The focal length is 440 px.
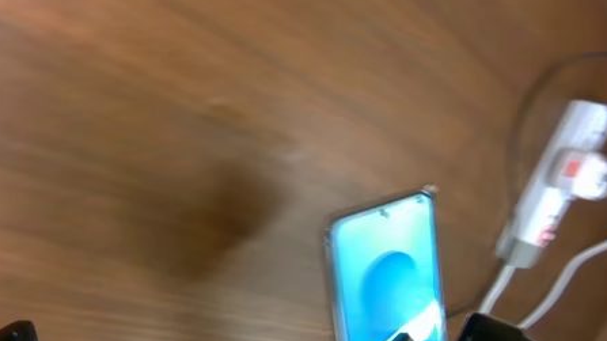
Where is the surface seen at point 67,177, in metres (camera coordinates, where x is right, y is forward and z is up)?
(-0.153, 0.270, -0.004)

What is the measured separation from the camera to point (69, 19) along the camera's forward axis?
0.25 m

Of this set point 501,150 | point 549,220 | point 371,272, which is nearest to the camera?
point 371,272

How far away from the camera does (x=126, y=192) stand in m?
0.29

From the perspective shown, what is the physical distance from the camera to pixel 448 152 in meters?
0.46

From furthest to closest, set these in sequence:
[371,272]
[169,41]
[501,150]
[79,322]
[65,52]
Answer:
[501,150], [79,322], [169,41], [65,52], [371,272]

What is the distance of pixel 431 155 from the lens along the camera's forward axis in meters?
0.44

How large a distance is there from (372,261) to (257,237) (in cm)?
15.8

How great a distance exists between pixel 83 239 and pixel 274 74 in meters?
0.18

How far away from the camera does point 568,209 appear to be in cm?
61.3

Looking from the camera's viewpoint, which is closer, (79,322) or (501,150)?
(79,322)

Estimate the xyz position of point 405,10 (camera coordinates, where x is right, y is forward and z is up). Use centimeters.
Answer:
(8.1, 37.3, 13.0)

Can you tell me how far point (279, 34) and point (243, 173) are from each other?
105 mm

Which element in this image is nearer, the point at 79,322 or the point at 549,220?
the point at 79,322

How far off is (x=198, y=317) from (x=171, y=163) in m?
0.14

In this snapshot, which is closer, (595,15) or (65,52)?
(65,52)

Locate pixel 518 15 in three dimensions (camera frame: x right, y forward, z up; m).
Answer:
(0.202, 0.445, 0.146)

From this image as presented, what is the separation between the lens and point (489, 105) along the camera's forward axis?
1.523 feet

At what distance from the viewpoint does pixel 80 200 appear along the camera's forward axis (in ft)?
0.92

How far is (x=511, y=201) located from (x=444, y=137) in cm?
15.7

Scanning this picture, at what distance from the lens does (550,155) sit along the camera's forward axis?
53.8 centimetres

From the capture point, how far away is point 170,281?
333mm

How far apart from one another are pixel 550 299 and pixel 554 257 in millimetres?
78
